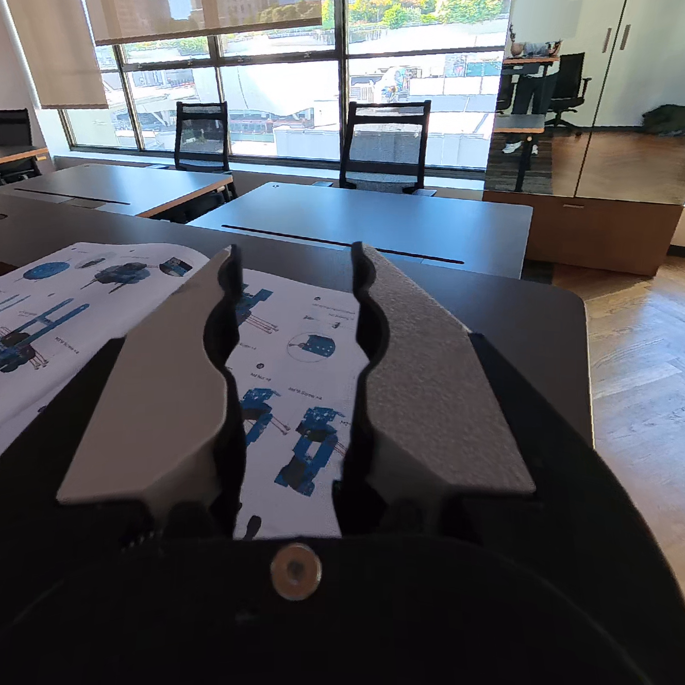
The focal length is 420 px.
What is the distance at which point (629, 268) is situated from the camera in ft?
8.144

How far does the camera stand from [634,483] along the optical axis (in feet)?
4.774

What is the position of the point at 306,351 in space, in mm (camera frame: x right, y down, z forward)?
(-25, 4, 282)

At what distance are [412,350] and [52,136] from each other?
5.984m

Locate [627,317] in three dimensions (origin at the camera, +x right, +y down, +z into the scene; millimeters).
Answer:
(1377, -147, 2177)

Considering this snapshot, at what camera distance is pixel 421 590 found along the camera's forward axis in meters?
0.054

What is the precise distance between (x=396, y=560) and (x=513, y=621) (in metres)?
0.013

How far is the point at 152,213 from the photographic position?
1.696 m

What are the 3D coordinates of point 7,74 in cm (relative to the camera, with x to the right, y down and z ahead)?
(-370.1, -295.4, 388.0)

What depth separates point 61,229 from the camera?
479 millimetres

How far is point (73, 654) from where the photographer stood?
0.047 meters

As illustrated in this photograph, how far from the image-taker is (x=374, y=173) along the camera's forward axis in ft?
7.062

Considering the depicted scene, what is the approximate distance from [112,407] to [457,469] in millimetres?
61

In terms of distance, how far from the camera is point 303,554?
2.22 inches

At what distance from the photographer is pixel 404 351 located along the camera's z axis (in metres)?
0.092

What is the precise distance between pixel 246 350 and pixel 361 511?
0.133m

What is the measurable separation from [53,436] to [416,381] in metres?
0.066

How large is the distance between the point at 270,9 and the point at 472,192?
2.146 meters
